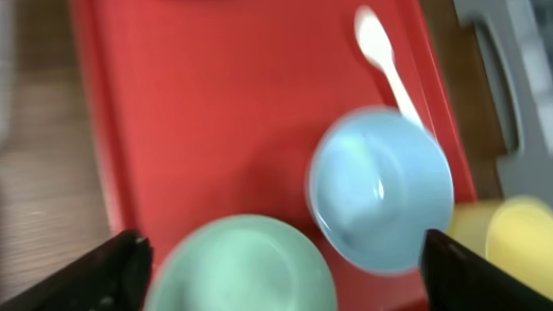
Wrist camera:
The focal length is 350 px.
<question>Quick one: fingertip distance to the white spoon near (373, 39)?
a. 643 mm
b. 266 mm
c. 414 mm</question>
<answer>b</answer>
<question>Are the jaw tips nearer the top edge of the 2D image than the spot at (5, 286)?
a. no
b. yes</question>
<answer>b</answer>
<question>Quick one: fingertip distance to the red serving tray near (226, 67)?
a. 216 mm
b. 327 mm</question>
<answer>a</answer>
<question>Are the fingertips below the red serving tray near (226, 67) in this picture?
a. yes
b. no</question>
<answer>a</answer>
